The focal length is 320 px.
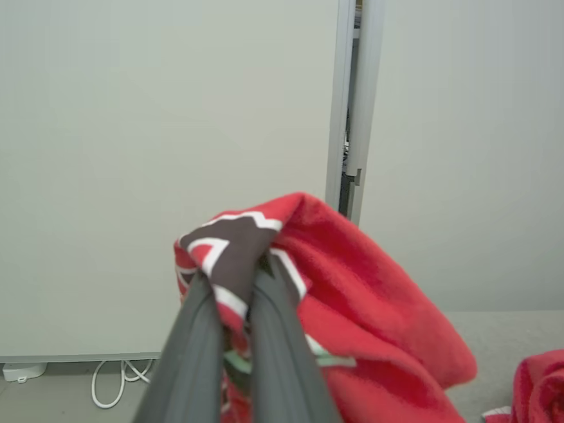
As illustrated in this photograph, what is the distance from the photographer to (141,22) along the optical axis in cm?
49.3

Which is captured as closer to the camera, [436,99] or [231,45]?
[231,45]

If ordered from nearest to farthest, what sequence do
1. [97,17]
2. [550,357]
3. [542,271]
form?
1. [550,357]
2. [97,17]
3. [542,271]

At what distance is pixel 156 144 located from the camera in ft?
1.840

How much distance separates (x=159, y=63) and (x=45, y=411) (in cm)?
76.7

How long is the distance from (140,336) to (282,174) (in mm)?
491

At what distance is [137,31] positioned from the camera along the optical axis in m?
0.497

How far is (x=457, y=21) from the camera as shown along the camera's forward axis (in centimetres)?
57.3

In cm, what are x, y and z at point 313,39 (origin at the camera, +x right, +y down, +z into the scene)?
(5.3, -29.7, 55.2)

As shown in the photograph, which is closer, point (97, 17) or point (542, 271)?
point (97, 17)

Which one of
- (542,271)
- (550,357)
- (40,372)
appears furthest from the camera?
(542,271)

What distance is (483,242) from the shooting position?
0.739 metres

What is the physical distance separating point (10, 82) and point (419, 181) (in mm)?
784

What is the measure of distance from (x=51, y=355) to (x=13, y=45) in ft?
2.172

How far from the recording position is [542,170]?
0.695 m

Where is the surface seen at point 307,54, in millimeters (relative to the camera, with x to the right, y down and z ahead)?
(43, -275, 559)

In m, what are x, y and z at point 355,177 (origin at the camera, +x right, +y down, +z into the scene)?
(0.144, -0.068, 0.652)

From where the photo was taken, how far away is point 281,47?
1.796 ft

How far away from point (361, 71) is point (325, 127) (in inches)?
4.52

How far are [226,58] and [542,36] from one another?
22.36 inches

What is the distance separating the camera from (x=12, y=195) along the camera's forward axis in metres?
0.539

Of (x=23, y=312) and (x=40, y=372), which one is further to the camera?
(x=40, y=372)

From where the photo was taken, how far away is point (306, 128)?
1.973ft
